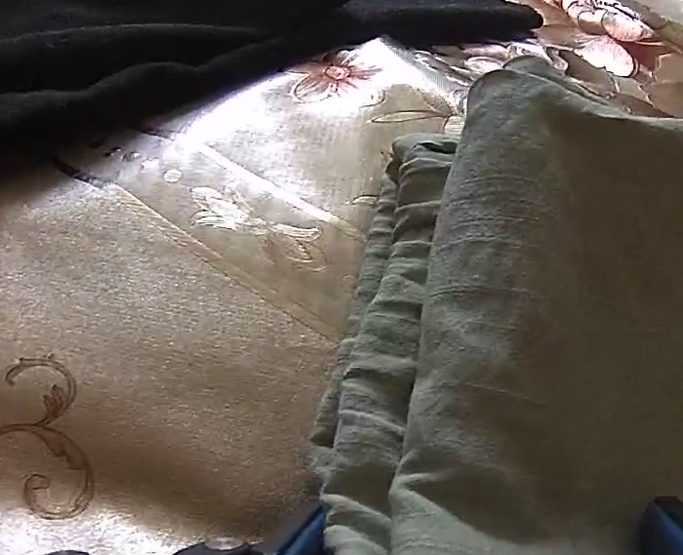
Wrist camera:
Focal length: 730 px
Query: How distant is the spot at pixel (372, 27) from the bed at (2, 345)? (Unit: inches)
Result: 7.3 in
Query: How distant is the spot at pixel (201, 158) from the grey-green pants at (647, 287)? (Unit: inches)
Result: 5.2 in
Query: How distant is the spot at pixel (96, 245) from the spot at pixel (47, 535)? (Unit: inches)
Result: 3.1 in
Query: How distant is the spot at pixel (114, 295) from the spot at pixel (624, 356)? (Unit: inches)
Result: 4.9 in
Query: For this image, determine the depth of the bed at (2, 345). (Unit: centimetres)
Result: 17.0 cm
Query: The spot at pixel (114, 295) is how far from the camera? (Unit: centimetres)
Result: 18.2 cm
